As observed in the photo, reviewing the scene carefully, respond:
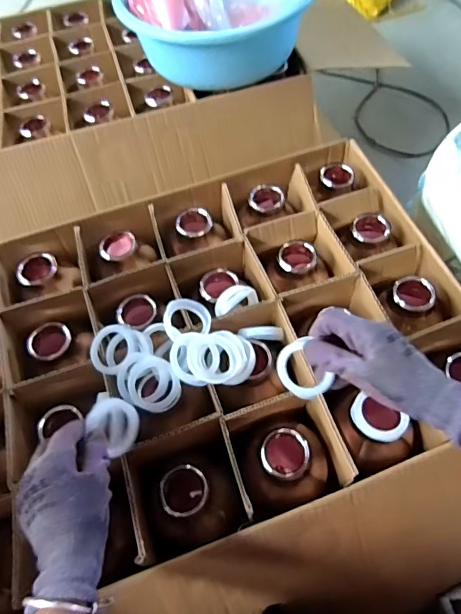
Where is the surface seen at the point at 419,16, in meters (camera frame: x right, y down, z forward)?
(0.750, -1.152, 1.744)

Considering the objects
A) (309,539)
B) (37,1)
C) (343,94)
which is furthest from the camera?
(37,1)

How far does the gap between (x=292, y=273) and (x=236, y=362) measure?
174 millimetres

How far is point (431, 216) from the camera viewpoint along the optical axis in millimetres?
685

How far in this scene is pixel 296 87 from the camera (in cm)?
82.6

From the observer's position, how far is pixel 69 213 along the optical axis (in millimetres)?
802

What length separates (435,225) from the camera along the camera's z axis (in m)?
0.68

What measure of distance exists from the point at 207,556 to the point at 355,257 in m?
0.43

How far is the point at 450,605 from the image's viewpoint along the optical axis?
51.8 centimetres

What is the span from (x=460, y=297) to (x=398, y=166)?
32.84 inches

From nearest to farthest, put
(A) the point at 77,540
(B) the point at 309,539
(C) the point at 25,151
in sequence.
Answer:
(A) the point at 77,540
(B) the point at 309,539
(C) the point at 25,151

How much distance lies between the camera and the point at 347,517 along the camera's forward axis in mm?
449

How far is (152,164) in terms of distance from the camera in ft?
2.66

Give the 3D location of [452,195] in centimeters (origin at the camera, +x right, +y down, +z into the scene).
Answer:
(33.1, -16.6, 65.4)

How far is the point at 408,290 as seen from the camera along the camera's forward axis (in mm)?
574

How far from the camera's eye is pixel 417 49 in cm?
179.1

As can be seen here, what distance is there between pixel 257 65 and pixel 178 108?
0.513 feet

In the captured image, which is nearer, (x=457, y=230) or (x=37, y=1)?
(x=457, y=230)

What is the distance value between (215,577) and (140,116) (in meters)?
0.71

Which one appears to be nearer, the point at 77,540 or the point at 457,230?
the point at 77,540

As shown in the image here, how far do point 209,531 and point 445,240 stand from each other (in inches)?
20.29

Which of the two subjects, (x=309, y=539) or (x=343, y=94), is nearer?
(x=309, y=539)

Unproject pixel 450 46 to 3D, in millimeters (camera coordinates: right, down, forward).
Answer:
(881, -1046, 1763)
